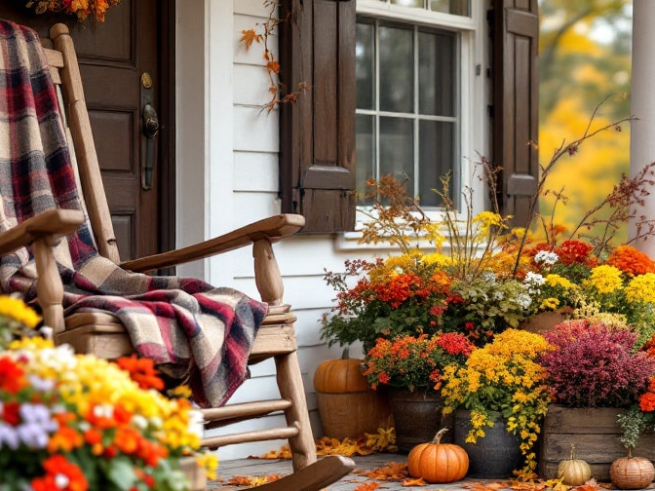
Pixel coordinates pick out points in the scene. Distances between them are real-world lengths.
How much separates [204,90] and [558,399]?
145 centimetres

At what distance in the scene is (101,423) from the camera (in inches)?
72.6

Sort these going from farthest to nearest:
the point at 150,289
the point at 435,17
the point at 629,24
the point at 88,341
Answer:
the point at 629,24 → the point at 435,17 → the point at 150,289 → the point at 88,341

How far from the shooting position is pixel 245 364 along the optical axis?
2601 mm

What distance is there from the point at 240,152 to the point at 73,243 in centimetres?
90

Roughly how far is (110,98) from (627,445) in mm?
1860

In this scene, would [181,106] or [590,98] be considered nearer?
[181,106]

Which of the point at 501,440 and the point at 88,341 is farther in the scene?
the point at 501,440

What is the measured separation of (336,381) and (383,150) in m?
0.98

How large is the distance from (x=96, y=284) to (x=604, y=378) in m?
1.42

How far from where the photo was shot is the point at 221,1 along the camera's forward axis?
3.69 m

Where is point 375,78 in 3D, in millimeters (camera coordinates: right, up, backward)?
(181, 627, -4327)

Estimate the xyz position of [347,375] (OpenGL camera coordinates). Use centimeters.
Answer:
(7, -43, -385)

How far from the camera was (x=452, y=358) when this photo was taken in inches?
140

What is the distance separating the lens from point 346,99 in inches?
159

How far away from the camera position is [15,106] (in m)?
3.04

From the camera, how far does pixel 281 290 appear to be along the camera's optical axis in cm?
284

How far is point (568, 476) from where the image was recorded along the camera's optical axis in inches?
128

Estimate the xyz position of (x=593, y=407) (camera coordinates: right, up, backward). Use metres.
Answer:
(0.76, -0.46, -3.31)

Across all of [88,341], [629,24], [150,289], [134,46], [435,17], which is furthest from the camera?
[629,24]

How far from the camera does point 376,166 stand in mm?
4344

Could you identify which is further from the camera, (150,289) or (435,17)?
(435,17)

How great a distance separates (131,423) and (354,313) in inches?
83.8
